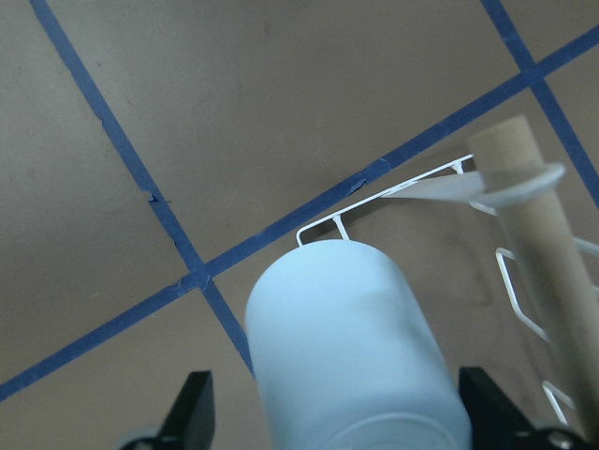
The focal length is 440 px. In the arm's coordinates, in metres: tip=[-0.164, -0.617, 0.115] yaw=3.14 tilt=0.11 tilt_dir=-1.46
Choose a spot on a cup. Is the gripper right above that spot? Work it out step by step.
Cup: pixel (357, 348)
Going straight down, the gripper lands at: (333, 382)
Error right in the image ≈ 0.006 m
Error up in the image ≈ 0.021 m
Image right, in the arm's axes = (cos(yaw), sin(yaw)) = (cos(3.14), sin(3.14)) = (-1.000, 0.002)
Image up, in the arm's axes = (-sin(yaw), cos(yaw)) = (-0.002, -1.000)
Move = error right · image right + error up · image up = 0.006 · (-1.000, 0.002) + 0.021 · (-0.002, -1.000) = (-0.006, -0.021) m
Target = tip + move = (-0.164, -0.617) + (-0.006, -0.021) = (-0.170, -0.638) m
Distance to move = √((-0.006)² + (-0.021)²) = 0.022 m
Lined up (within 0.02 m)? 0.022 ≥ 0.02, so no
